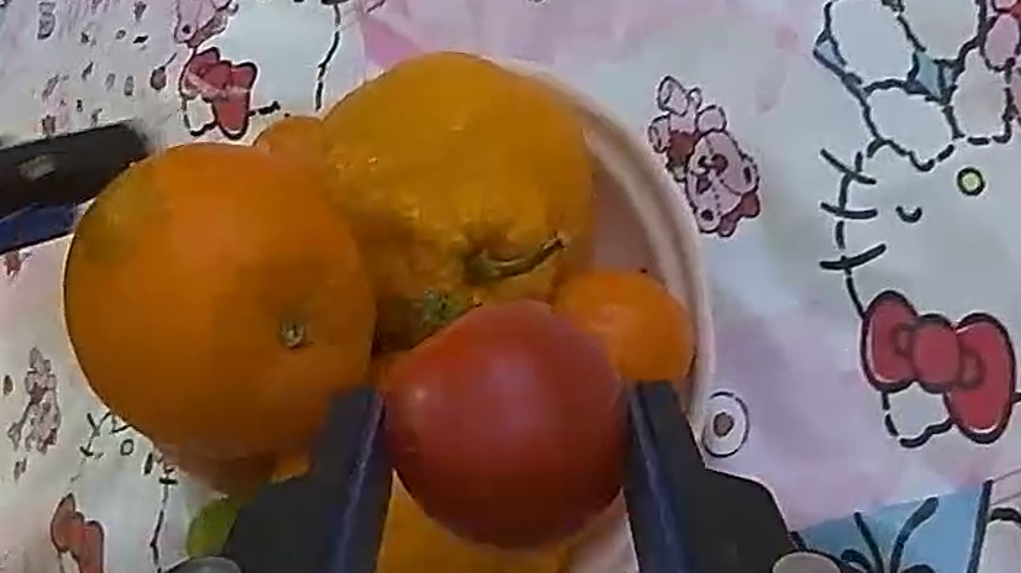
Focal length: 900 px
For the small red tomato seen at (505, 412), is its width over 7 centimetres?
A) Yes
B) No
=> B) No
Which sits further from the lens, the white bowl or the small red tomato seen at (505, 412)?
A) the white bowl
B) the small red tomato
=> A) the white bowl
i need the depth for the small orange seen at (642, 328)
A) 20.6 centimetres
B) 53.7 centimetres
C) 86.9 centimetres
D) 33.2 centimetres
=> A) 20.6 centimetres
